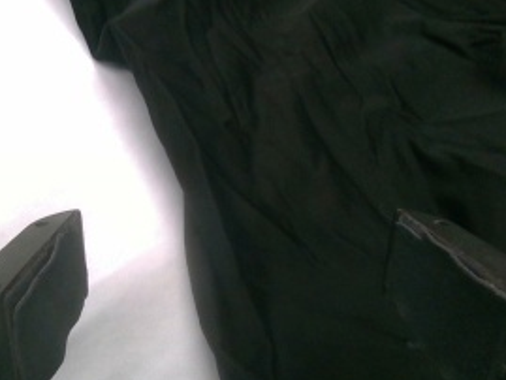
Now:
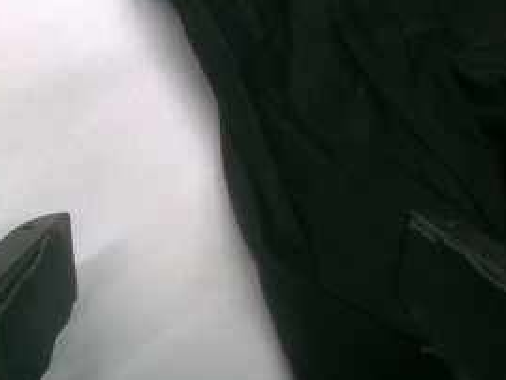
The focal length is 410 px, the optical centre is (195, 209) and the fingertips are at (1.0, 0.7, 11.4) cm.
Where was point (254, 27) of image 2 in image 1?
[219, 108]
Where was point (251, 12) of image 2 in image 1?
[216, 93]
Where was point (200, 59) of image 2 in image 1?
[164, 144]
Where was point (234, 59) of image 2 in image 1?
[196, 144]
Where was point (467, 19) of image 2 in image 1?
[424, 95]
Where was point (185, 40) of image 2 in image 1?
[149, 121]
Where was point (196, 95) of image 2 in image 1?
[160, 175]
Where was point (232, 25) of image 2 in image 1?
[195, 107]
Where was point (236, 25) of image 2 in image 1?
[200, 108]
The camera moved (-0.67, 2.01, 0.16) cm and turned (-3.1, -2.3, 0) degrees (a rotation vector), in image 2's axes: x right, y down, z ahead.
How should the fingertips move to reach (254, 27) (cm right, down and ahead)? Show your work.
Same point in image 1: (219, 108)
Lens distortion: small
Corrected for the turn = (219, 108) rotated by (3.1, 2.3, 0) degrees = (236, 84)
Disparity in y = 84 − 27 = 57 px
Pixels from centre = 84 − 209 = -125 px
Depth = (focal length × move down − pixels from centre × move ahead) / disparity = (410 × 2.01 − (-125) × 0.16) / 57 = (824.1 − (-20)) / 57 = 844.1 / 57 = 14.8 cm
Right of the camera = (x − centre x) × depth / focal length = (254 − 195) × 14.8 / 410 = 2.1 cm
Down from the camera = (y − centre y) × depth / focal length = (27 − 209) × 14.8 / 410 = -6.6 cm
From the fingertips = (right, down, depth) − fingertips = (2.1, -6.6, 14.8) − (1.0, 0.7, 11.4) = (1.1, -7.3, 3.4) cm
If I closed now, would that point be between the fingertips? no
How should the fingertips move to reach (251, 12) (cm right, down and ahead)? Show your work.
Same point in image 1: (216, 93)
Lens distortion: small
Corrected for the turn = (216, 93) rotated by (3.1, 2.3, 0) degrees = (233, 68)
Disparity in y = 68 − 12 = 56 px
Pixels from centre = 68 − 209 = -141 px
Depth = (focal length × move down − pixels from centre × move ahead) / disparity = (410 × 2.01 − (-141) × 0.16) / 56 = (824.1 − (-22.56)) / 56 = 846.66 / 56 = 15.1 cm
Right of the camera = (x − centre x) × depth / focal length = (251 − 195) × 15.1 / 410 = 2.1 cm
Down from the camera = (y − centre y) × depth / focal length = (12 − 209) × 15.1 / 410 = -7.3 cm
From the fingertips = (right, down, depth) − fingertips = (2.1, -7.3, 15.1) − (1.0, 0.7, 11.4) = (1.1, -8.0, 3.7) cm
If I closed now, would that point be between the fingertips? no
